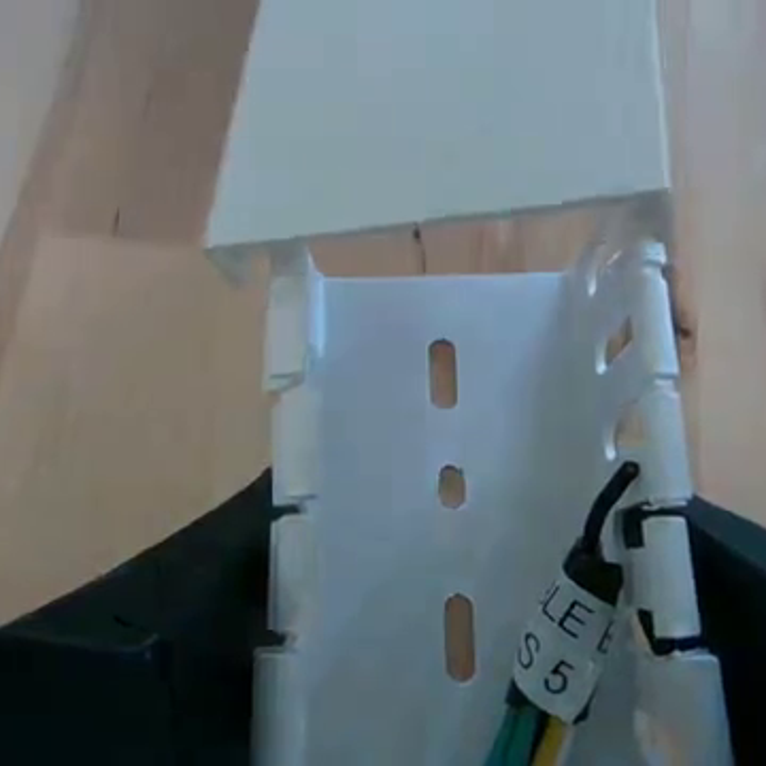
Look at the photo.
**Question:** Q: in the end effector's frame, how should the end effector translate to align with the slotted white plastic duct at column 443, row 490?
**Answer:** Left by 0.3 cm, up by 0.6 cm.

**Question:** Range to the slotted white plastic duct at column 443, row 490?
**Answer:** 10.4 cm.

